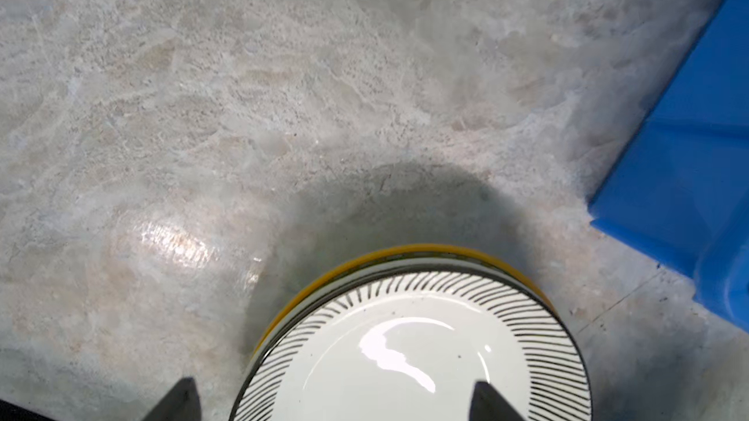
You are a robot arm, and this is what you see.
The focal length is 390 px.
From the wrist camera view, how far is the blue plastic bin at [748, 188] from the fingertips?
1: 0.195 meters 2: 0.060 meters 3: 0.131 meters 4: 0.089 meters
1

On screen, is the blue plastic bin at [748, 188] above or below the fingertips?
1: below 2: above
2

